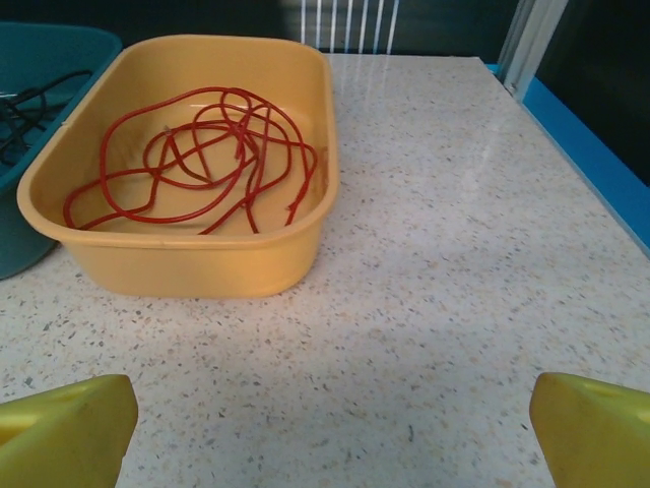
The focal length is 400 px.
### How far does the camera sit from the teal plastic bin (cm)?
Approx. 34.6 cm

### the yellow plastic tub located at [132, 258] how wide
I need it in cm.
Approx. 16.2 cm

### Estimate, in the real 3D scene, the distance from the yellow plastic tub located at [132, 258] to the teal plastic bin located at [39, 53]. I need it in cm.
Approx. 28.4 cm

### The yellow plastic tub located at [132, 258] is how far from the camera (cm)?
Approx. 19.0 cm

